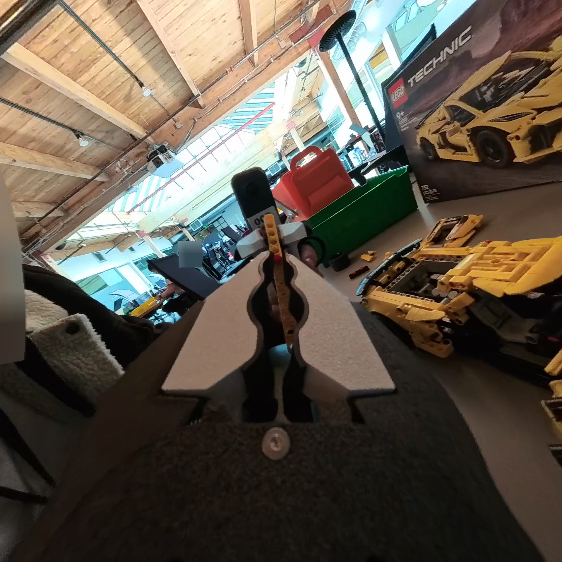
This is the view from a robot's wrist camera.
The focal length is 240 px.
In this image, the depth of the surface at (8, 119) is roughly 9.3 feet.
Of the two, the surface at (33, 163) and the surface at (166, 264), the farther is the surface at (33, 163).
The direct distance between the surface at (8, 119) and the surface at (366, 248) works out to 14.9 feet.
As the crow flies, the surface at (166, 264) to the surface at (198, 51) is 13.9 feet.
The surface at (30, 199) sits 13.4 feet from the camera.
